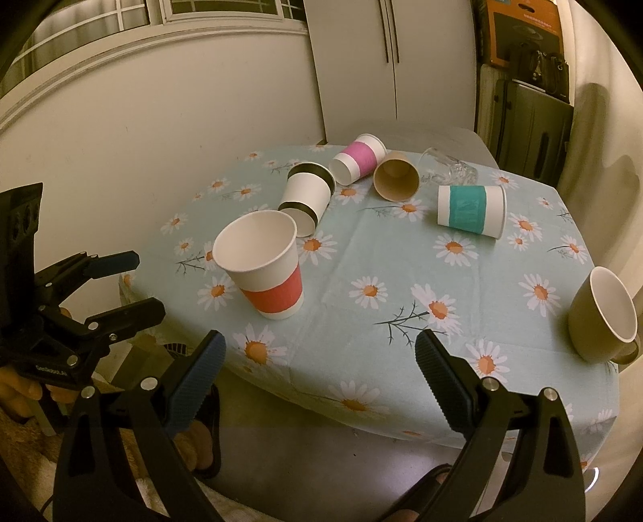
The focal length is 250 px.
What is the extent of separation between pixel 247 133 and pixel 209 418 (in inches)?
42.66

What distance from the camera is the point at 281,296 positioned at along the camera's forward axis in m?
0.217

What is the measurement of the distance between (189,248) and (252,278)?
23.8 cm

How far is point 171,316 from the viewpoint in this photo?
277mm

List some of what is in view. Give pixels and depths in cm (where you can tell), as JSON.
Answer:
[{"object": "teal-banded cup", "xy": [472, 208], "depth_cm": 25.1}, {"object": "daisy-print cloth", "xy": [402, 256], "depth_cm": 28.1}, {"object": "brown cup", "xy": [396, 176], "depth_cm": 37.0}, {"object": "pink-banded cup", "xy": [358, 158], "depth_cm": 37.4}, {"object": "olive mug", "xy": [603, 317]}, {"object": "clear glass", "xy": [448, 168]}]

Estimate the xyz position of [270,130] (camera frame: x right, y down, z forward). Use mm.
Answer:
(-241, -687, 1089)

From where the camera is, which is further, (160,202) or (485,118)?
(485,118)

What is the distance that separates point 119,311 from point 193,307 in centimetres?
17.4

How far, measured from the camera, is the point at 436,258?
0.885ft

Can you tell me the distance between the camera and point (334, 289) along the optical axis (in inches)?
10.36

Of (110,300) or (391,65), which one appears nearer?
(110,300)

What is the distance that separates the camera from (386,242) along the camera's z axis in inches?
11.81

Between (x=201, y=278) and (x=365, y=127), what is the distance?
0.757 metres

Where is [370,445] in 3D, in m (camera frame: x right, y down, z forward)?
(0.121, 0.415, 0.453)

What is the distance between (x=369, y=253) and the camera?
292 millimetres

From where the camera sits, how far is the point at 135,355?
66.8cm

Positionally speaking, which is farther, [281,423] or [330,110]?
[330,110]

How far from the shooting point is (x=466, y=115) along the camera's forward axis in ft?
3.480
